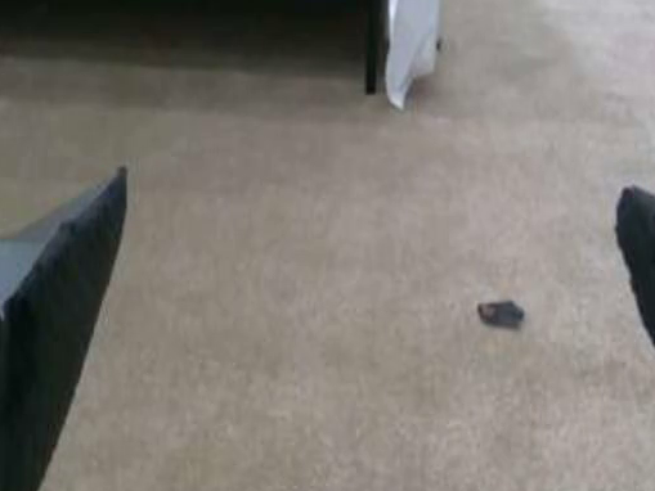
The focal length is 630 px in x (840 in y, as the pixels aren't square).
**I'd like the distance from the camera to the point at 315,179.**
Roughly 45.1 inches

**I'd like the distance from the camera to the point at 650,381.**
Roughly 31.0 inches

**I'd like the distance from the camera to the point at 555,66.**
Roughly 65.2 inches

**I'd like the distance from the camera to the point at 408,232.**
Roughly 40.4 inches

**I'd like the distance from the camera to the point at 188,136.**
Roughly 49.5 inches

